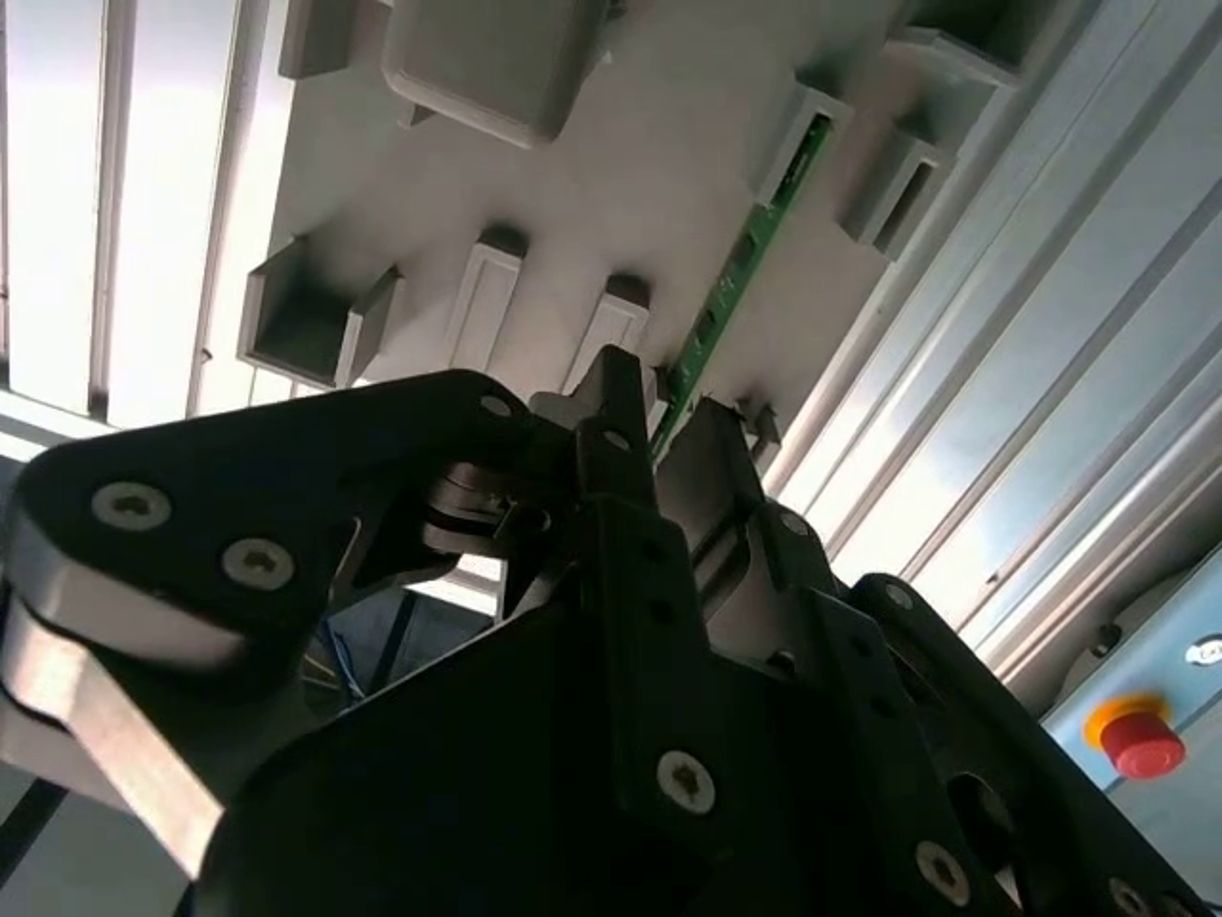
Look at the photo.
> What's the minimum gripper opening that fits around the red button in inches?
Approx. 1.0 in.
